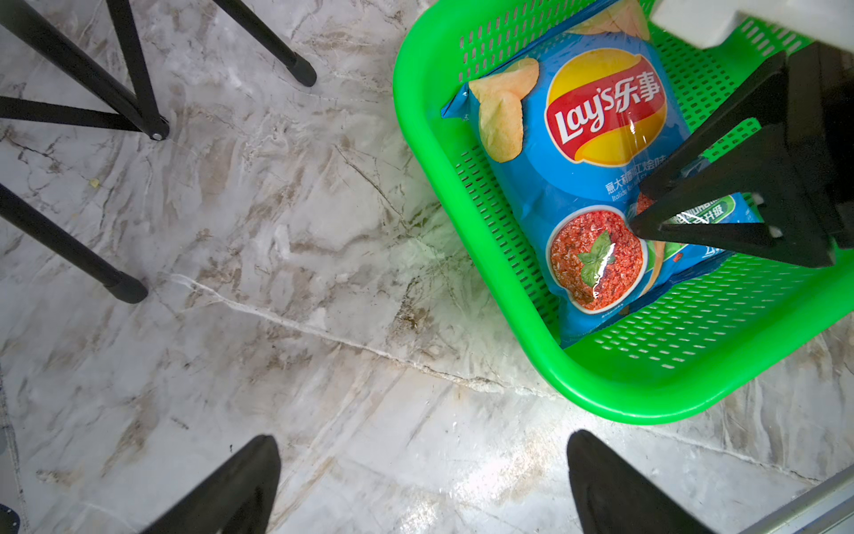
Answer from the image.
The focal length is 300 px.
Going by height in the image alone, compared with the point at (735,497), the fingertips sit higher.
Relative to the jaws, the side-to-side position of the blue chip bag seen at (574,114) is 10cm right.
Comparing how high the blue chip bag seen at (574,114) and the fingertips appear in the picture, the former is higher.
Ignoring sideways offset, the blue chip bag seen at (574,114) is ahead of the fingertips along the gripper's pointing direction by 15cm.
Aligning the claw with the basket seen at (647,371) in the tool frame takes 13cm right and 4cm down.
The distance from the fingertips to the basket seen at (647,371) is 15cm.
